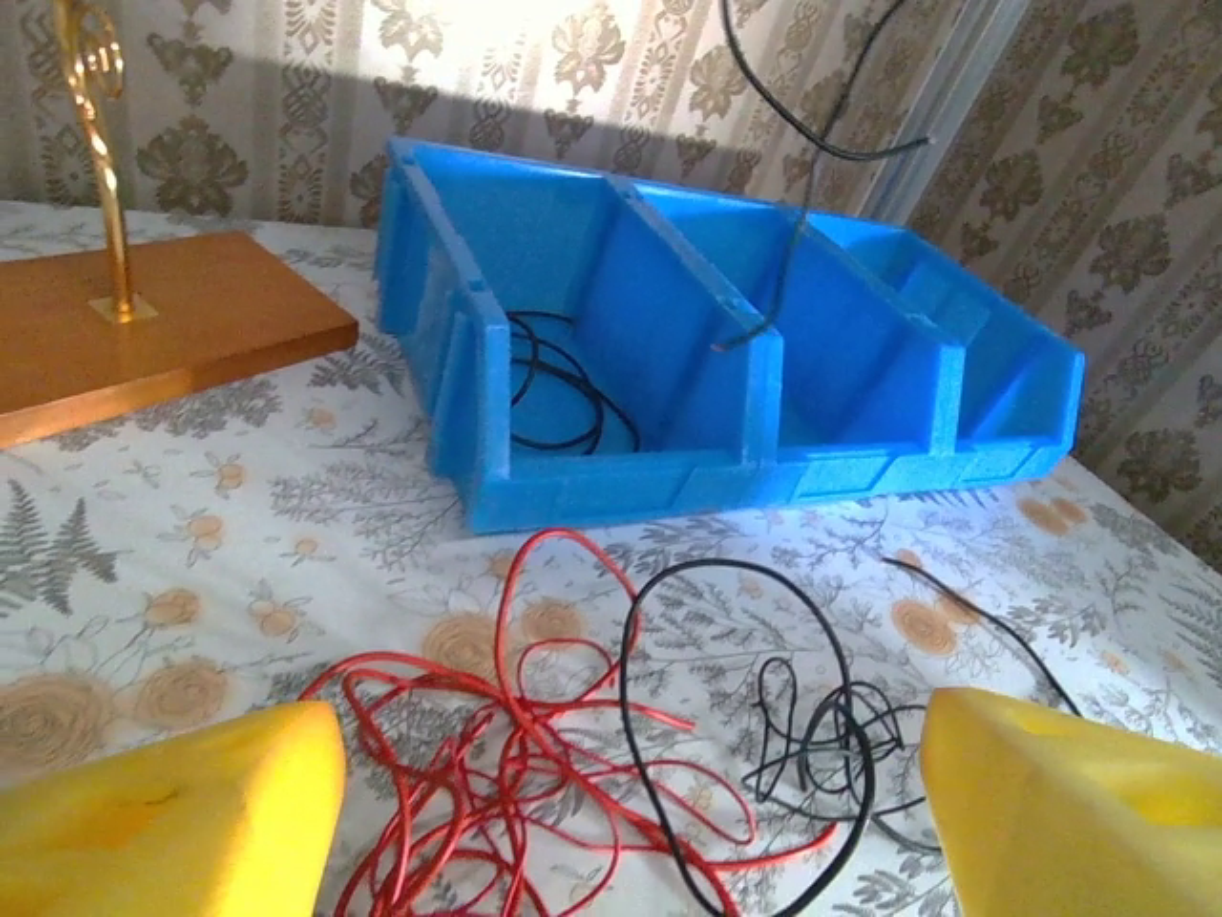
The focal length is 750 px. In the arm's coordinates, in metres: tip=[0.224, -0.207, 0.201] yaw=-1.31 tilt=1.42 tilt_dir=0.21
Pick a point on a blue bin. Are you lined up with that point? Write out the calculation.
Blue bin: pixel (573, 490)
Where the gripper would land, going straight down: below the image
Offset right in the image ≈ 0.017 m
Offset up in the image ≈ 0.217 m
Image right, in the arm's axes = (cos(yaw), sin(yaw)) = (cos(-1.31), sin(-1.31)) = (0.258, -0.966)
Image up, in the arm's axes = (-sin(yaw), cos(yaw)) = (0.966, 0.258)
Move = offset right · image right + offset up · image up = 0.017 · (0.258, -0.966) + 0.217 · (0.966, 0.258) = (0.214, 0.040) m
New position = tip + move = (0.224, -0.207) + (0.214, 0.040) = (0.438, -0.167) m
Distance to move = √(0.214² + 0.040²) = 0.218 m
Lined up (within 0.02 m)? 0.218 ≥ 0.02, so no
